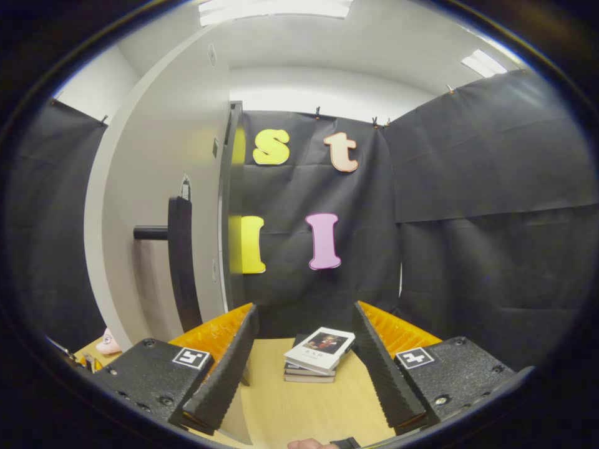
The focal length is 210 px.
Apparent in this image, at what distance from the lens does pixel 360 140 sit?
3.616 feet

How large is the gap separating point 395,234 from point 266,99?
1.285 metres

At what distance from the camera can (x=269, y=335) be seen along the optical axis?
3.104 ft

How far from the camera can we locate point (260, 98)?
1.097 meters

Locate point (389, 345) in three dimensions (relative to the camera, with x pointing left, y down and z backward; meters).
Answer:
(-0.048, 0.073, -0.080)

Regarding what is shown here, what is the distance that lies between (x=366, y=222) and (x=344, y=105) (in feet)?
3.179

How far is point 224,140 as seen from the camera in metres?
0.430

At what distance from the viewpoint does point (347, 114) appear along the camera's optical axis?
1.164m

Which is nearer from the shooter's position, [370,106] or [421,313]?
[421,313]

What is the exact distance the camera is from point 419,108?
813mm

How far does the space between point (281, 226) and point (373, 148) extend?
2.570ft

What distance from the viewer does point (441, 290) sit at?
698 mm

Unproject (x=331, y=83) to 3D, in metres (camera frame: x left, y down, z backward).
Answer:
(-0.227, -1.176, -1.110)

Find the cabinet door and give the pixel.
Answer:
(152, 206)

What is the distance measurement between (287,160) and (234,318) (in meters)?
1.032

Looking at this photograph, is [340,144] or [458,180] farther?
[340,144]

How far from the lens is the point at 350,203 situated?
1008 mm

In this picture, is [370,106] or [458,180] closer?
[458,180]
